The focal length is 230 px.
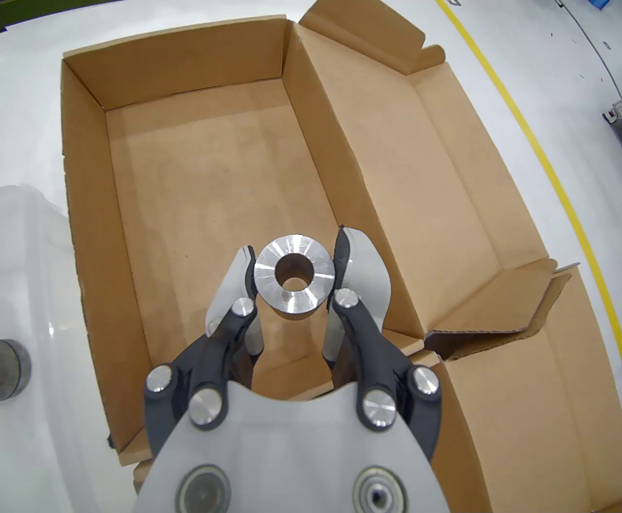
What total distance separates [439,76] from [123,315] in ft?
1.579

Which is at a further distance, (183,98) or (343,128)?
(183,98)

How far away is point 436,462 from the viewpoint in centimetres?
20.2

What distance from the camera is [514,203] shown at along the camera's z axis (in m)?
0.287

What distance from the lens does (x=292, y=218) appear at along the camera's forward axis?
240 millimetres

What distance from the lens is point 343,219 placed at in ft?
0.762

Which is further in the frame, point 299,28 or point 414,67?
point 414,67

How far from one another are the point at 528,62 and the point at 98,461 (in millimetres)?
2691

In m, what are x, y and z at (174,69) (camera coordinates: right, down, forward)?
(-0.132, -0.182, 0.225)

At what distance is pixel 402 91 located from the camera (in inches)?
11.71

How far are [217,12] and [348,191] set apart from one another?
12.60 inches

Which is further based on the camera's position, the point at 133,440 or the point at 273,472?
the point at 133,440

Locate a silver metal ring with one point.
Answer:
(294, 277)

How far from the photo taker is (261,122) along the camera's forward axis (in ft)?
0.851

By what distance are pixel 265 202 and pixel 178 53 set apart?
0.166 metres

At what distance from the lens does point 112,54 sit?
191mm

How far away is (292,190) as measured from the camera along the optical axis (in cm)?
24.7

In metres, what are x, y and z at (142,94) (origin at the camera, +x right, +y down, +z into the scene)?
(-0.173, -0.165, 0.237)
